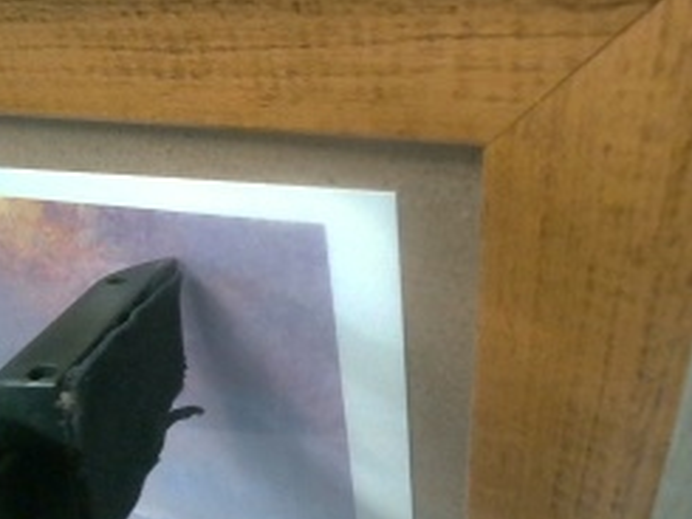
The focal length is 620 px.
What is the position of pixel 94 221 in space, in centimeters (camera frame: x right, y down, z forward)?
(-3.5, -0.5, 8.6)

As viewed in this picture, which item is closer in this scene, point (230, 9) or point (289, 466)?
point (230, 9)

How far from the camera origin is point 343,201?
7.9 cm

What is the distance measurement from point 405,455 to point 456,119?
46 millimetres

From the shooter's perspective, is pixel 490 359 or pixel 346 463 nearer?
pixel 490 359

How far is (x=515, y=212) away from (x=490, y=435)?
2.9 cm

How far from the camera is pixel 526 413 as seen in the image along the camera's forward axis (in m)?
0.067

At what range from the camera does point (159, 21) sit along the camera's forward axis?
64 mm

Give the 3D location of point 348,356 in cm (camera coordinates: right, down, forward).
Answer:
(0.0, 1.3, 7.9)

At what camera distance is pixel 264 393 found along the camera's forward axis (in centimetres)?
8.9

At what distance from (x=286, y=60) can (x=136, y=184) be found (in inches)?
1.06

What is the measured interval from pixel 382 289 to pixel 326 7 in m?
0.034

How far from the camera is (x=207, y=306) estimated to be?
86mm

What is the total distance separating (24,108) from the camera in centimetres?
7.8

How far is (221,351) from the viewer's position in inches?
3.48

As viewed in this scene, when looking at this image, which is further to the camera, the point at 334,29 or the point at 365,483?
the point at 365,483

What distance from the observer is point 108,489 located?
0.068 m

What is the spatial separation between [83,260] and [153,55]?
3.8 cm

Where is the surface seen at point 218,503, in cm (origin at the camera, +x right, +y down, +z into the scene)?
(-2.2, 4.3, 10.6)

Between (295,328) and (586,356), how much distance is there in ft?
0.120

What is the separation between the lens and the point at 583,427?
64 millimetres
